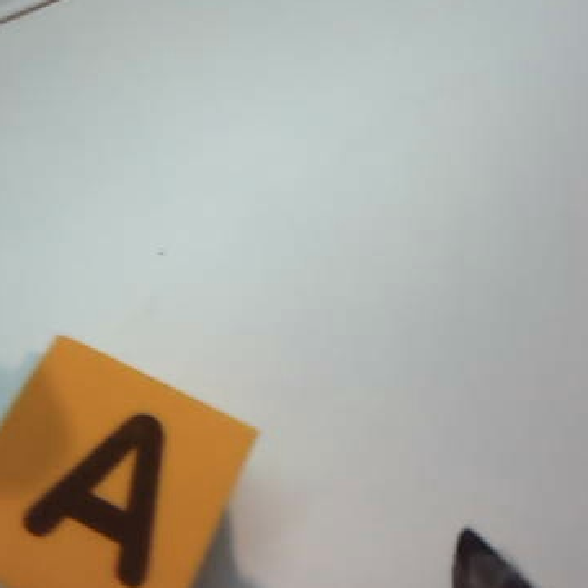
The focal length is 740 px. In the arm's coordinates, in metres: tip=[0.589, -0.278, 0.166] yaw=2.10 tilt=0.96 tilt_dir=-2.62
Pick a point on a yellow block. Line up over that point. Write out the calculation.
Yellow block: at (92, 423)
Where the gripper would land: (158, 578)
Gap right in the picture: about -0.015 m
Gap up in the picture: about 0.028 m
Picture right, in the arm's axes = (cos(yaw), sin(yaw)) = (cos(2.10), sin(2.10)) = (-0.505, 0.863)
Picture up, in the arm's axes = (-sin(yaw), cos(yaw)) = (-0.863, -0.505)
Move = gap right * picture right + gap up * picture up = -0.015 * (-0.505, 0.863) + 0.028 * (-0.863, -0.505) = (-0.017, -0.027) m
Goal = tip + move = (0.589, -0.278) + (-0.017, -0.027) = (0.572, -0.305) m
Length of the move = sqrt((-0.017)^2 + (-0.027)^2) = 0.032 m
Lined up already (within 0.02 m)? 0.032 >= 0.02, so no
